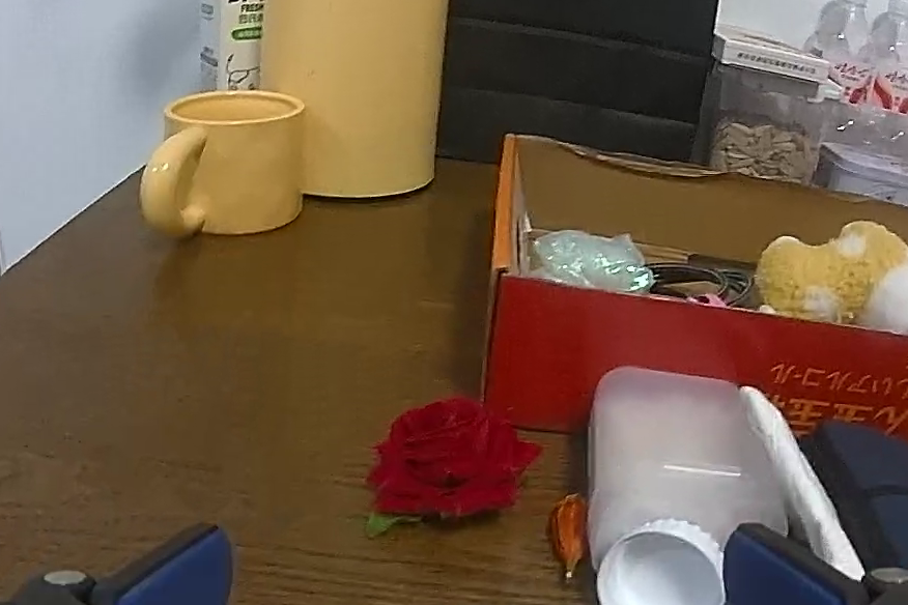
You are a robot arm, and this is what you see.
- the red rose at pixel (452,459)/the yellow mug at pixel (222,169) closer to camera: the red rose
- the red rose at pixel (452,459) aperture needed: 5.6 cm
- the cardboard box at pixel (556,337) distance to camera: 30.2 cm
